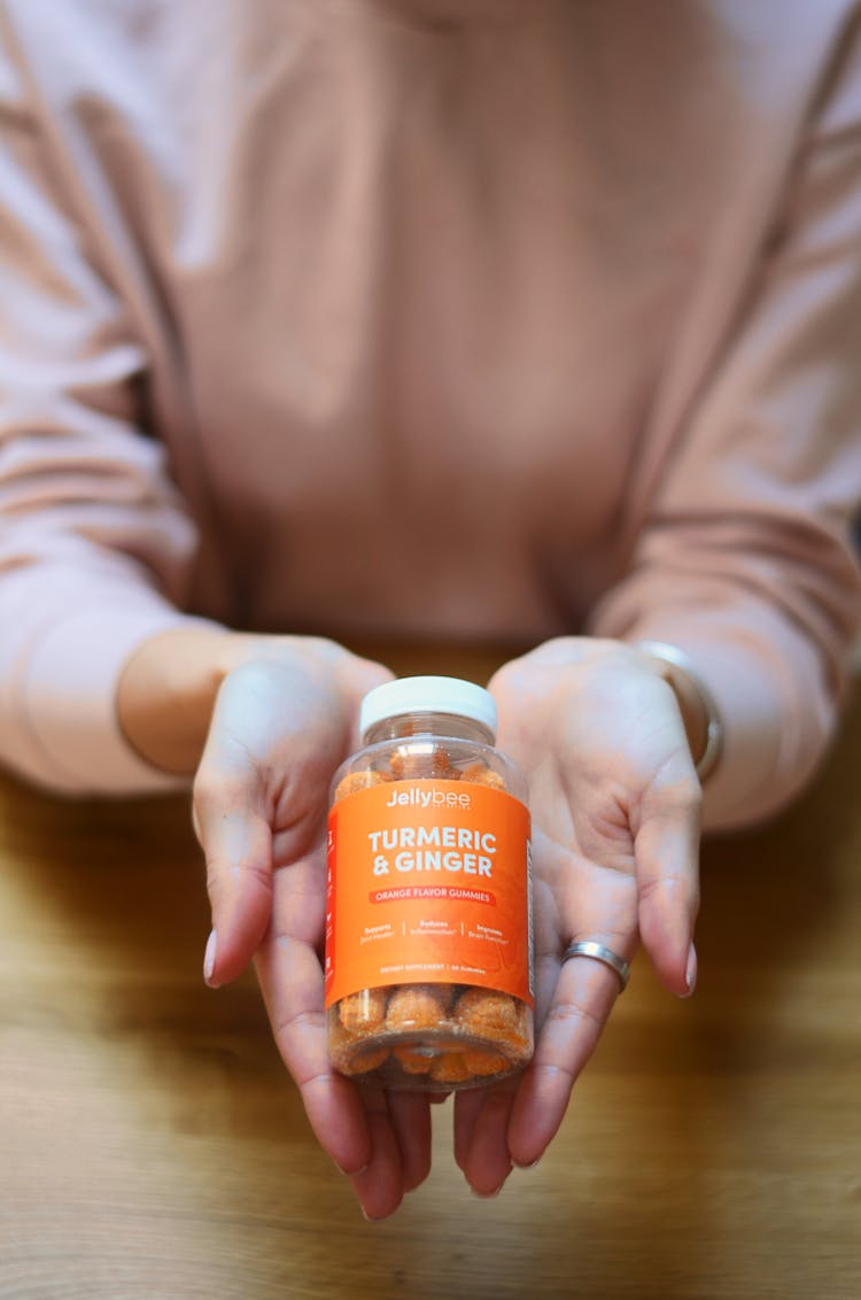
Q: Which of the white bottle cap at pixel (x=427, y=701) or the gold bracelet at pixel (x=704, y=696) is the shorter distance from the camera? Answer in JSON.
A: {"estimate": "white bottle cap"}
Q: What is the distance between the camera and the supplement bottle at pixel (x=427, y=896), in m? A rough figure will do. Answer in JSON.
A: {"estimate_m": 0.58}
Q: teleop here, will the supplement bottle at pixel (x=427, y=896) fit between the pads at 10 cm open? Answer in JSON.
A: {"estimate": true}
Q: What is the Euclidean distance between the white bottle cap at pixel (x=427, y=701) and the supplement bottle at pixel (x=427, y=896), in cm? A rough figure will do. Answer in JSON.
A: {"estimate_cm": 7}
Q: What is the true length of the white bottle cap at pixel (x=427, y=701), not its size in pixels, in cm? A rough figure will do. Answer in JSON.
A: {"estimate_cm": 4}
